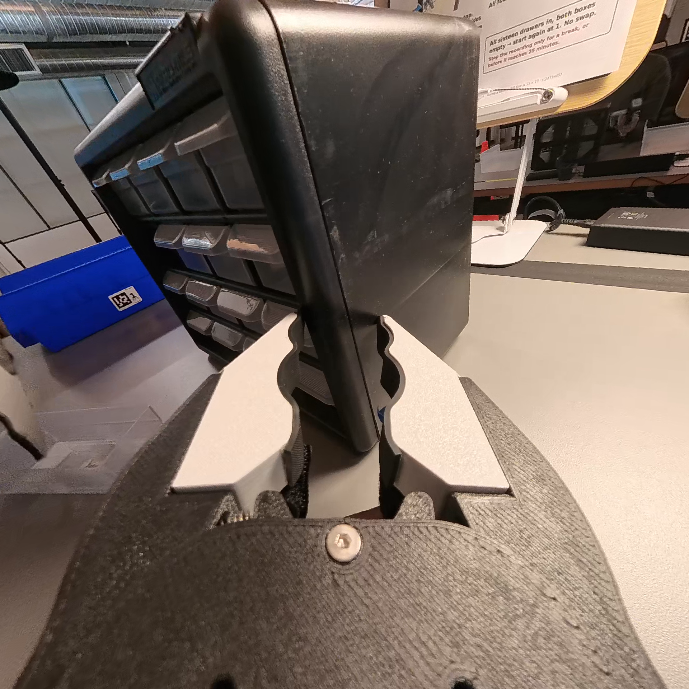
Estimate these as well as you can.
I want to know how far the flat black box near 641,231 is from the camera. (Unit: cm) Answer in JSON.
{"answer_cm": 32}
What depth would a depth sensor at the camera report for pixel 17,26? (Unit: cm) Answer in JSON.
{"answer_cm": 329}
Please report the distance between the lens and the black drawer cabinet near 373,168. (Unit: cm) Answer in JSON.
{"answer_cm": 12}
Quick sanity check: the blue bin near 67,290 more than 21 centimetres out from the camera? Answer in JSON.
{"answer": true}
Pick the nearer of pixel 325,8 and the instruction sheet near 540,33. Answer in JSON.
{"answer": "pixel 325,8"}
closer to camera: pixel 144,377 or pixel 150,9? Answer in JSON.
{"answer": "pixel 144,377"}
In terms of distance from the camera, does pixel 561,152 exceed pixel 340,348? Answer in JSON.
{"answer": true}
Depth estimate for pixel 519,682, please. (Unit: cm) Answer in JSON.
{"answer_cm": 4}
